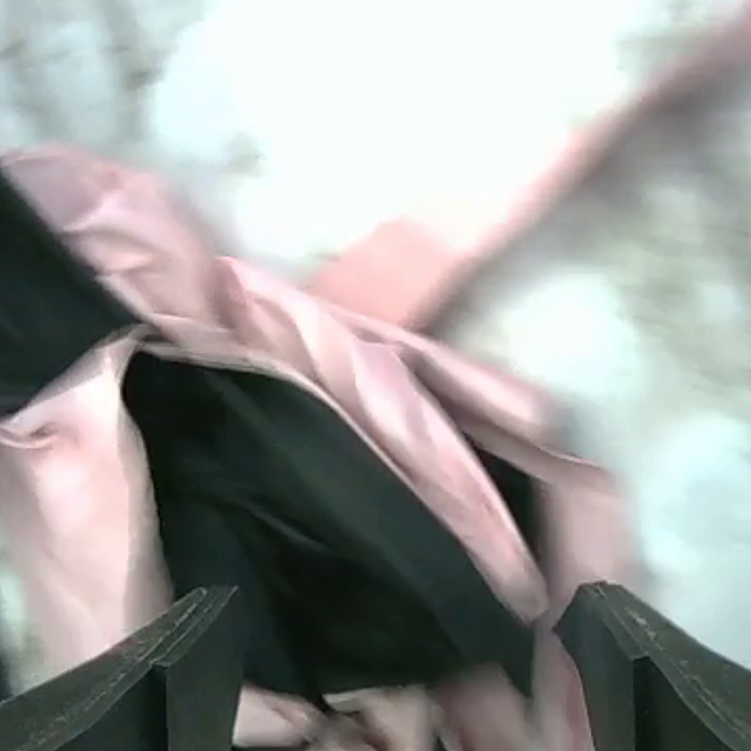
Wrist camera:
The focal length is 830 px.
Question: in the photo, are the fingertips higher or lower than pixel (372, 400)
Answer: lower

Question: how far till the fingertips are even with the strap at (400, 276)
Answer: around 3.3 in

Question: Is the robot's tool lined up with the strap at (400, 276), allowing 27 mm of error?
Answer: yep

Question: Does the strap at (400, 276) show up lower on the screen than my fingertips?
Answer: nope

